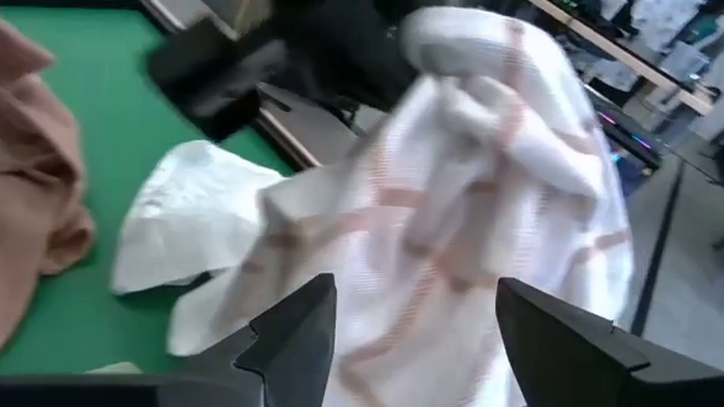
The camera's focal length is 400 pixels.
- how far to the tan cloth @ (x=37, y=219) from the fingertips
1) 20.3in 2) 14.1in 3) 9.9in
- 2
